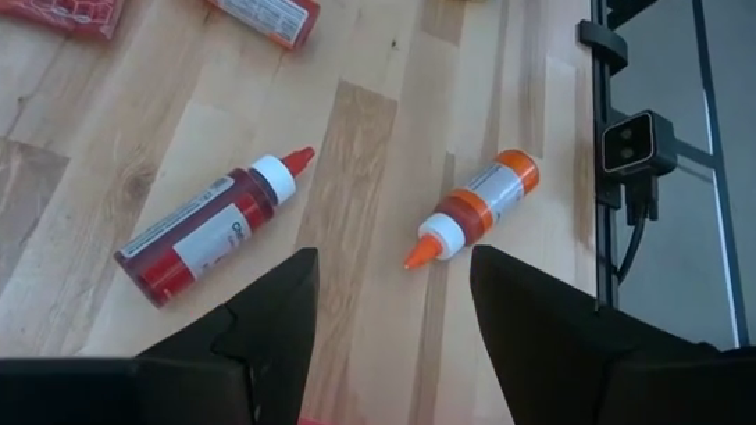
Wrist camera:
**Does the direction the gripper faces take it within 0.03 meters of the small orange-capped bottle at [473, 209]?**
No.

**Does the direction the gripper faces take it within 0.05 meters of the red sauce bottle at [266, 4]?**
No.

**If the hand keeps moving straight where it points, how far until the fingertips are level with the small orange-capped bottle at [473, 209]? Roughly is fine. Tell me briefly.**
Around 0.17 meters to go.

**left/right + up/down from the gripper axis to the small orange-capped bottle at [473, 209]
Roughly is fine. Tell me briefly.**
Go 0.06 meters to the right and 0.05 meters down.

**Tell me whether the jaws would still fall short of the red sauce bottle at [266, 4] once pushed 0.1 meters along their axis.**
Yes.

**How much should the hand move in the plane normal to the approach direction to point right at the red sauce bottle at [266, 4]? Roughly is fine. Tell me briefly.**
It's 0.07 meters to the left and 0.07 meters up.

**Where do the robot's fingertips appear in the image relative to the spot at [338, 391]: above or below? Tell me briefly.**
In the image, the robot's fingertips are above the spot at [338, 391].

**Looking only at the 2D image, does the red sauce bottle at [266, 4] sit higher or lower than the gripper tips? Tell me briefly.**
In the 2D image, the red sauce bottle at [266, 4] appears higher than the gripper tips.

